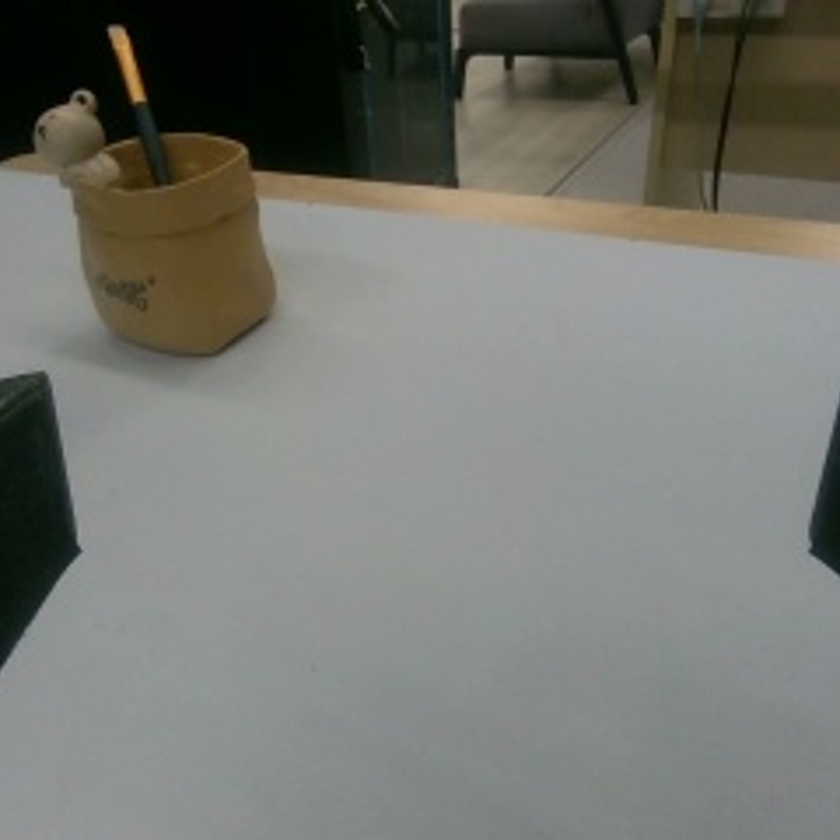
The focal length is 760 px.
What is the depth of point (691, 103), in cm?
141.3
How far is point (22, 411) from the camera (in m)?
0.081
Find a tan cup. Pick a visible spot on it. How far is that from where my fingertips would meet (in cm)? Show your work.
Where the fingertips would meet: pixel (448, 464), depth ≈ 11.2 cm
Tan cup: pixel (180, 274), depth ≈ 31.3 cm
Ahead = object depth − fingertip depth = 31.3 − 11.2 = 20.1 cm
Right of the fingertips ≈ -9.4 cm
Down from the fingertips ≈ -6.6 cm
Distance = √(ahead² + right² + down²) = √(20.1² + (-9.4)² + (-6.6)²) = 23.2 cm
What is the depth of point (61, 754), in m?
0.185
